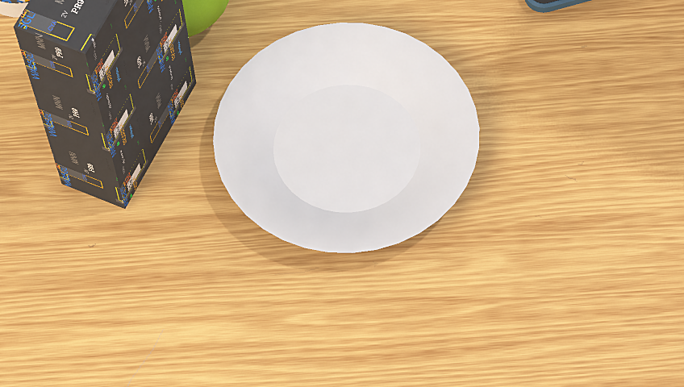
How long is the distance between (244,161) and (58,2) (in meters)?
0.171

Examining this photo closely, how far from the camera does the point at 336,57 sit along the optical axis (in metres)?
1.181

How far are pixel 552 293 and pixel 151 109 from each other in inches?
9.45

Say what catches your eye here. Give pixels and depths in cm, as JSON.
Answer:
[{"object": "box", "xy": [106, 85], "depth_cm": 105.3}]

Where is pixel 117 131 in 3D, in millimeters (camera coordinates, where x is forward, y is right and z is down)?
(1092, -119, -33)

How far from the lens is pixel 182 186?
3.795 ft

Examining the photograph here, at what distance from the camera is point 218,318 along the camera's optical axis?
111.7cm

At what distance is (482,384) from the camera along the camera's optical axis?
3.590ft

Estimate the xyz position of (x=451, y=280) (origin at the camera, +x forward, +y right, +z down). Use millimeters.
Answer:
(1124, 59, 47)

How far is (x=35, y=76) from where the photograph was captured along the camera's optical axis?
105.5cm

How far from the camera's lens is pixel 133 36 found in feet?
3.488

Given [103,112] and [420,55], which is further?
[420,55]

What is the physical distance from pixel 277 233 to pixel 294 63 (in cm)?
11.3

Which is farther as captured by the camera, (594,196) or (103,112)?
(594,196)

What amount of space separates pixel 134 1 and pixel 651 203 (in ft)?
1.018

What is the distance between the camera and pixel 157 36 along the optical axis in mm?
1098

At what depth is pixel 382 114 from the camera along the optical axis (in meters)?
1.171
